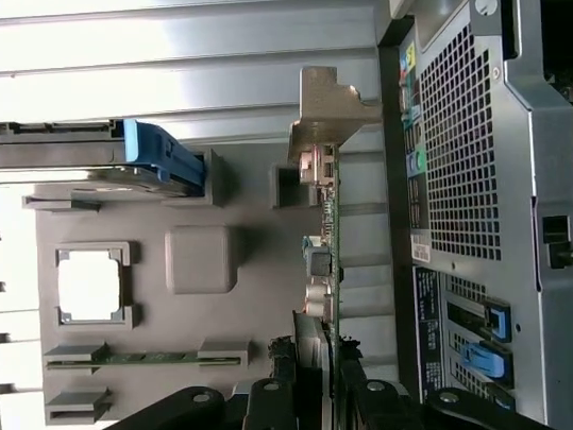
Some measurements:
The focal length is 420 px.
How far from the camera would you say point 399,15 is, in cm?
~26.5 centimeters
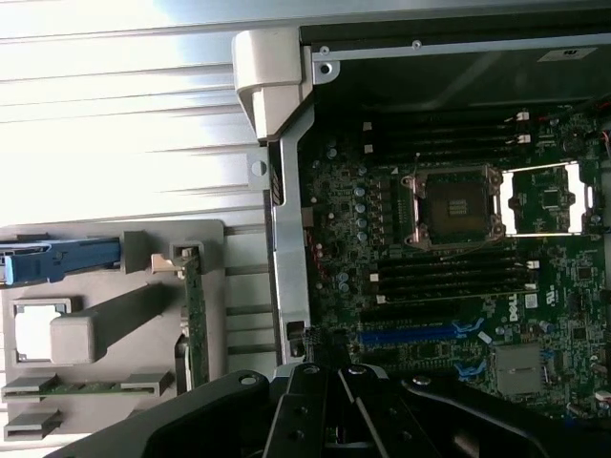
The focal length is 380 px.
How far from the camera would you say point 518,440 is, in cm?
~7.8 centimeters
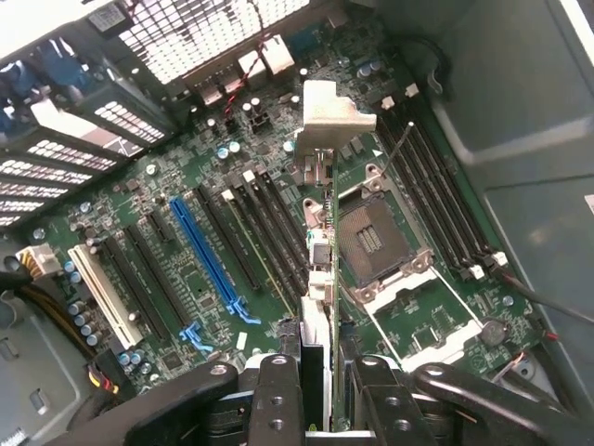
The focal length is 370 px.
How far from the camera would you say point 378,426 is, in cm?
~7.6 centimeters
